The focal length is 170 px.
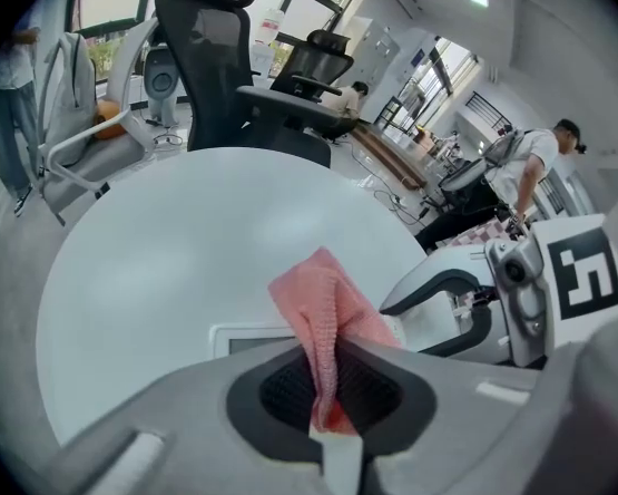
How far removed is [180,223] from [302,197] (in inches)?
5.76

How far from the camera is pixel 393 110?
3129mm

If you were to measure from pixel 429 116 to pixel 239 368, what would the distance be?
576.9cm

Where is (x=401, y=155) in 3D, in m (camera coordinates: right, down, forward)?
(1.553, -1.611, 2.442)

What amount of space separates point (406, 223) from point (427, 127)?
13.231 feet

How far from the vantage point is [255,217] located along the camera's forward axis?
18.1 centimetres

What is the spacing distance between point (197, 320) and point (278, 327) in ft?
0.208

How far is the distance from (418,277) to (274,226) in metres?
0.154

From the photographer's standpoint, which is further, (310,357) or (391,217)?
(391,217)

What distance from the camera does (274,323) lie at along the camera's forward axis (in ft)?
0.419

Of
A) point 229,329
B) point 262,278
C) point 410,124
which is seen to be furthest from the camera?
point 410,124

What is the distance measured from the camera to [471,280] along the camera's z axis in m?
0.101

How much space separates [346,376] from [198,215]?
19.0 centimetres

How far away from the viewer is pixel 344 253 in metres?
0.196

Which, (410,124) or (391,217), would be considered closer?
(391,217)

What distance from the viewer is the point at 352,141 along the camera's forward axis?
266.2 centimetres

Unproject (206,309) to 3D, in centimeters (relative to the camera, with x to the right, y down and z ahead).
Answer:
(-8.1, 4.7, 11.8)

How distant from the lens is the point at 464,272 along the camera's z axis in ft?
0.349

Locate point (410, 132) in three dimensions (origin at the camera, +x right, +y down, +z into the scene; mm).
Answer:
(2691, -3226, 3621)

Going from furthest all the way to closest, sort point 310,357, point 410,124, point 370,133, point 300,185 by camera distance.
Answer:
point 410,124
point 370,133
point 300,185
point 310,357

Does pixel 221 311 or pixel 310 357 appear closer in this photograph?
pixel 310 357

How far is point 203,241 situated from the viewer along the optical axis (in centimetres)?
14.7

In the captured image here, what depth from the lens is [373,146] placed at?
2.570 metres
